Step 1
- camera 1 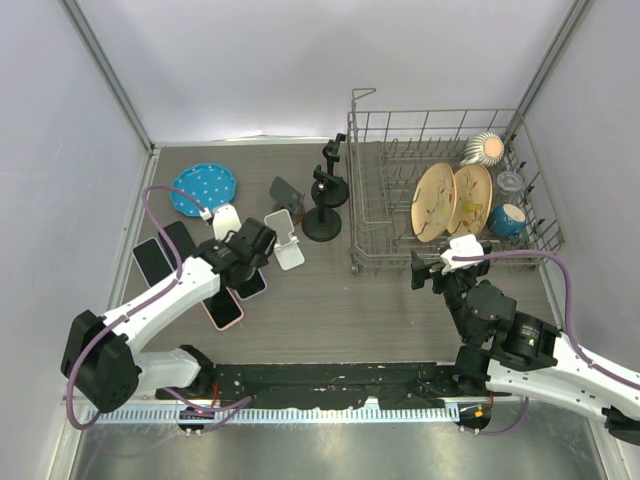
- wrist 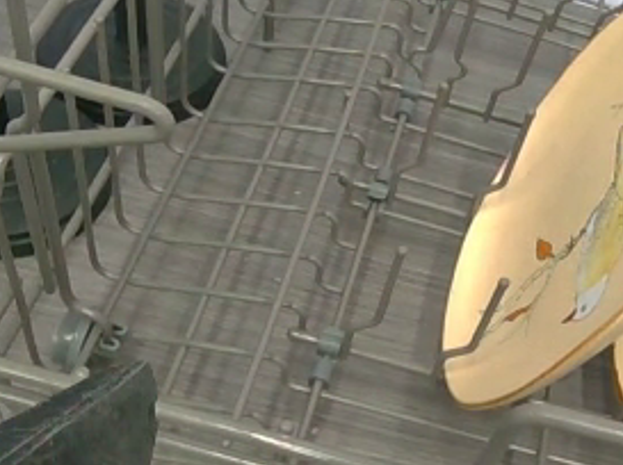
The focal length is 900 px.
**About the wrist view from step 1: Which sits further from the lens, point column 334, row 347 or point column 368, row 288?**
point column 368, row 288

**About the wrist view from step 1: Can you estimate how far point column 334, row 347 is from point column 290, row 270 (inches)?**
2

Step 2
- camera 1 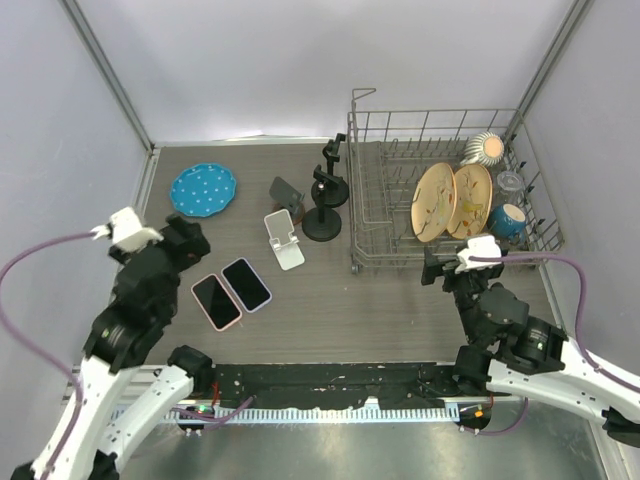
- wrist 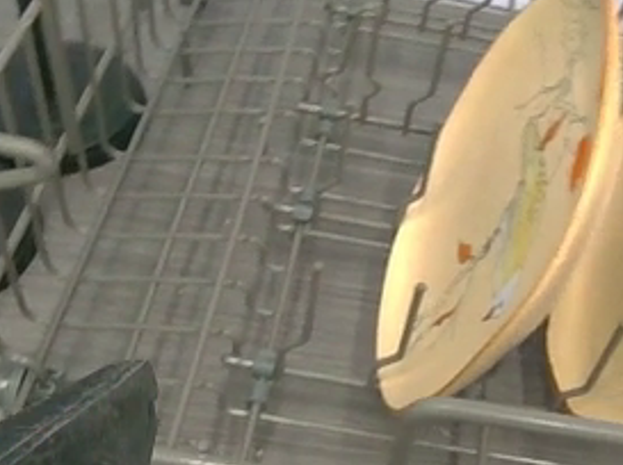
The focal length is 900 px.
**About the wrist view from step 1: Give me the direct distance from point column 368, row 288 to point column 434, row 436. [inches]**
4

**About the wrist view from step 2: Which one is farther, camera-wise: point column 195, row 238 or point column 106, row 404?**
point column 195, row 238

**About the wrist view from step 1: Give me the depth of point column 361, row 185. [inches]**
20

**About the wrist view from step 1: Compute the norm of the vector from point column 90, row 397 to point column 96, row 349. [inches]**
12

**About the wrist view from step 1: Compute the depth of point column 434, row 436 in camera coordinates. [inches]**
17

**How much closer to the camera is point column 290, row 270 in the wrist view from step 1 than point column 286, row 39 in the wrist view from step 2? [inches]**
8

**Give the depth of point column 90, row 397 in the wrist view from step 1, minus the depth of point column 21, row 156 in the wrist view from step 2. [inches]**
-4

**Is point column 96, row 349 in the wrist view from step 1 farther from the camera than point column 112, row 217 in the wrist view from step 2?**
no

